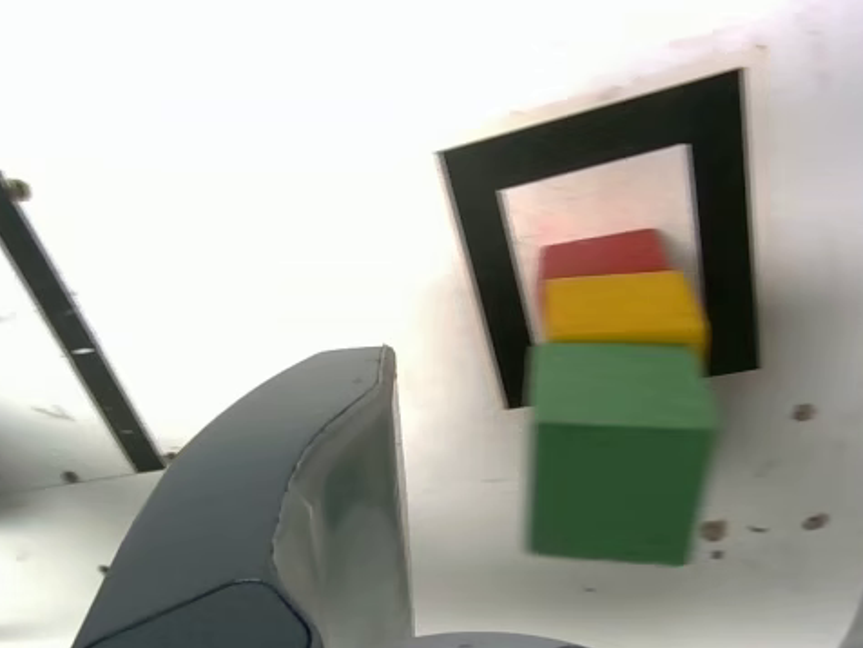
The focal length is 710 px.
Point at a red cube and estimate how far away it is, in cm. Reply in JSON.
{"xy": [601, 255], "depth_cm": 23.6}
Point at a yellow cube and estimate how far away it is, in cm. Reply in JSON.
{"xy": [624, 309], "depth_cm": 19.4}
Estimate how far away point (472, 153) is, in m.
0.243
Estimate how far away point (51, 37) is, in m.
0.249
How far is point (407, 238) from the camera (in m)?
0.264
